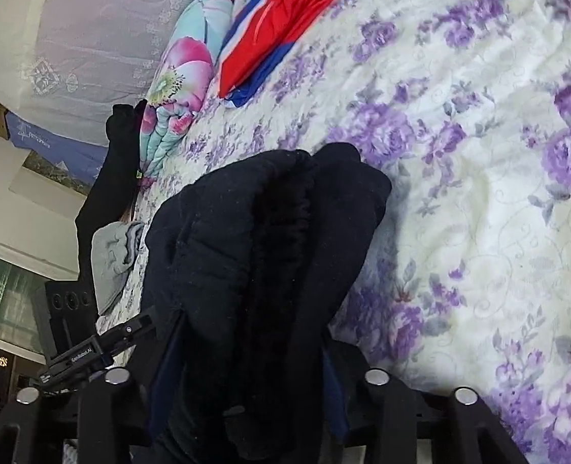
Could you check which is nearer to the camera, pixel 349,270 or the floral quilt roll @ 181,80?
pixel 349,270

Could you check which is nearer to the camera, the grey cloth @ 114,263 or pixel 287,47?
pixel 287,47

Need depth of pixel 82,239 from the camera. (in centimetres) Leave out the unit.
89.4

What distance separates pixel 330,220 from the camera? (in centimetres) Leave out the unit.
11.5

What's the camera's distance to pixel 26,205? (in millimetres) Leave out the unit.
1440

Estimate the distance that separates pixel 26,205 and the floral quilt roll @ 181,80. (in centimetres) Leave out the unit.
167.7

